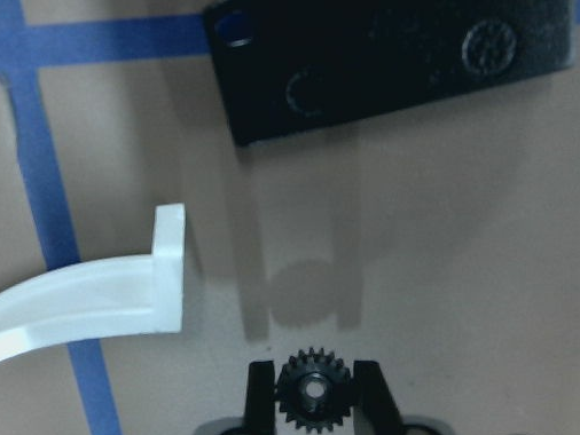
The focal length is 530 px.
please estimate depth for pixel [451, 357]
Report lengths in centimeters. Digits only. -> 18.5
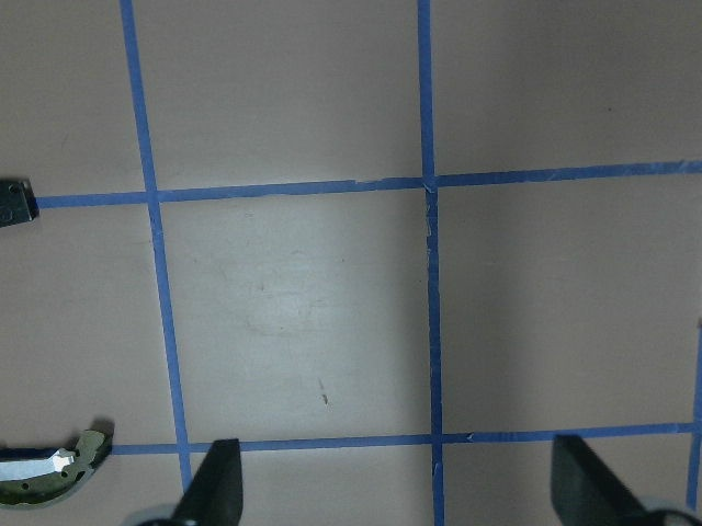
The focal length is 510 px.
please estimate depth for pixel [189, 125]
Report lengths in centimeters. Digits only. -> 42.6
